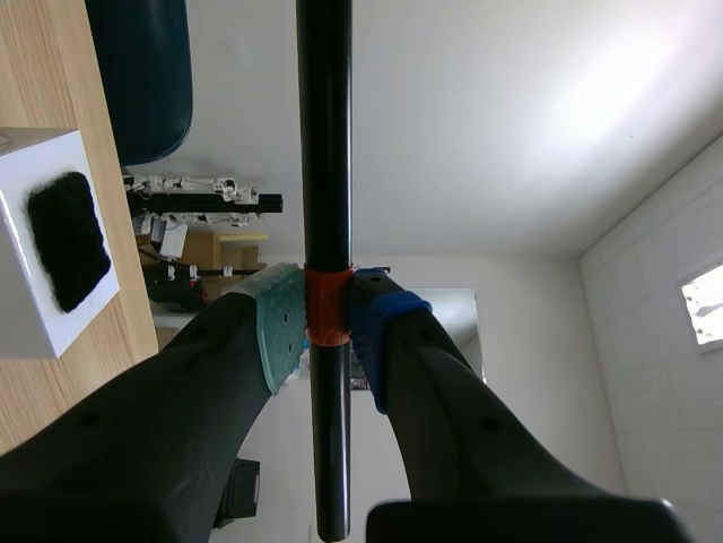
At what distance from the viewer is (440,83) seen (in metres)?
1.52

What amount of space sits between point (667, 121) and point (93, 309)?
201.7cm

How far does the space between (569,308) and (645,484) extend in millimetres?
1025

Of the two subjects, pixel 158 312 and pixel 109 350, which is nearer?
pixel 109 350

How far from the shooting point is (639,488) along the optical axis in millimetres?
2247

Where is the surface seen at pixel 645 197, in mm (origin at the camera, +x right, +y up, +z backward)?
(1396, 361, -2203)

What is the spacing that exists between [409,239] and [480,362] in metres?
0.86

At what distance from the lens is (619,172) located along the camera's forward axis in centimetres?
200.6

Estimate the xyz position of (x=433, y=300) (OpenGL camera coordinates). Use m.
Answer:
(0.406, -0.196, -2.786)

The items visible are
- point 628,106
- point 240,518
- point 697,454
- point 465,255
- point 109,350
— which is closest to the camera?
point 109,350

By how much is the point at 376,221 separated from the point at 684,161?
1.45 m

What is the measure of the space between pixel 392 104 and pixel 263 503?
213.9 centimetres

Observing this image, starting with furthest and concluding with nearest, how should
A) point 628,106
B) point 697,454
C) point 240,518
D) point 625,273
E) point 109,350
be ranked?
point 625,273 > point 240,518 > point 697,454 > point 628,106 > point 109,350

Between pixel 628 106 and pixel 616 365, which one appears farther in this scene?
pixel 616 365

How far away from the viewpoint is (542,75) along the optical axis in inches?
58.58

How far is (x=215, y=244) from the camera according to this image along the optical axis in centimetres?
233.8

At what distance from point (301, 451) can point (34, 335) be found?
7.792 feet

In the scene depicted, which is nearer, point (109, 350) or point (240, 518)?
point (109, 350)

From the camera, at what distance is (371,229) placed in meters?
2.50

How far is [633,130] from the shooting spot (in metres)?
1.74

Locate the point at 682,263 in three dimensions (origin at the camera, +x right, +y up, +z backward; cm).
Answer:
(140.9, 2.8, -195.6)

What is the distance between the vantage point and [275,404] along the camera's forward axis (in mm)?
2555

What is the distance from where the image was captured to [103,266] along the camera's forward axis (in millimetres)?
390
